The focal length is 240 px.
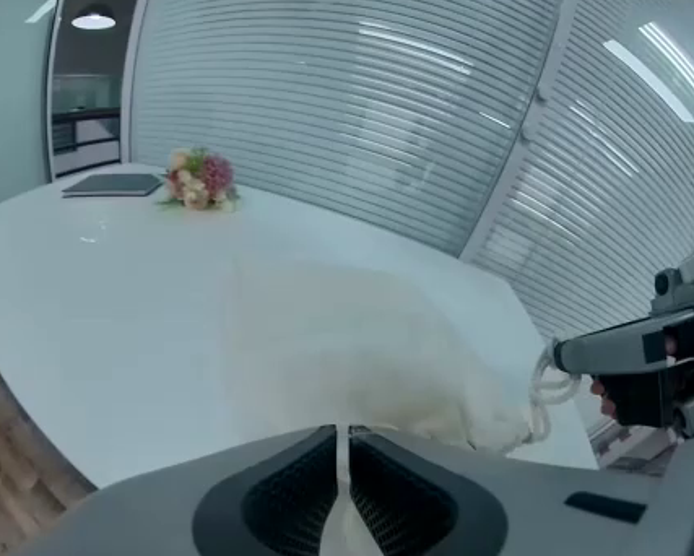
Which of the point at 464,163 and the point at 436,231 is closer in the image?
the point at 464,163

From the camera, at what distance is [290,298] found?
275 millimetres

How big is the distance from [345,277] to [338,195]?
315 mm

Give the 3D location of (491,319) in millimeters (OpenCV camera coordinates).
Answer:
(243, 66, 372)

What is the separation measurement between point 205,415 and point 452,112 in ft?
2.096

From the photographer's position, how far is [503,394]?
0.233 m

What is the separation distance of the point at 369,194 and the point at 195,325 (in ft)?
1.589

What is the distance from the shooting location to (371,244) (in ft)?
1.547

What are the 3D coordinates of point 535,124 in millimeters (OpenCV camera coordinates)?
(397, -338, 410)

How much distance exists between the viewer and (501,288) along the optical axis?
1.682 feet

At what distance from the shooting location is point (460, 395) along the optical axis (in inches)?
8.60

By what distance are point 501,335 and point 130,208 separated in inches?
26.17

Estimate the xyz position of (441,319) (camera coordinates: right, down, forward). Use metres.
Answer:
(0.132, 0.057, 0.327)

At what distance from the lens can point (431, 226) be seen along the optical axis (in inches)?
22.55

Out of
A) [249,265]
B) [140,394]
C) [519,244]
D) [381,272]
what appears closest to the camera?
[140,394]

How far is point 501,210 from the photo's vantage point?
51.4cm

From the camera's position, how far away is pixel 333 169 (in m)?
0.566

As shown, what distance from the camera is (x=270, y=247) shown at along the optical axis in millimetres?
360

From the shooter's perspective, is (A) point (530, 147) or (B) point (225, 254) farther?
(A) point (530, 147)

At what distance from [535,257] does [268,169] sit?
2.329 feet

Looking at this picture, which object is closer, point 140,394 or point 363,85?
point 140,394

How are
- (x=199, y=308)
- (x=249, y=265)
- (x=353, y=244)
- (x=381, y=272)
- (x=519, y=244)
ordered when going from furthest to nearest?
(x=519, y=244) > (x=353, y=244) > (x=381, y=272) > (x=249, y=265) > (x=199, y=308)

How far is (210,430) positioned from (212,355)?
66 millimetres
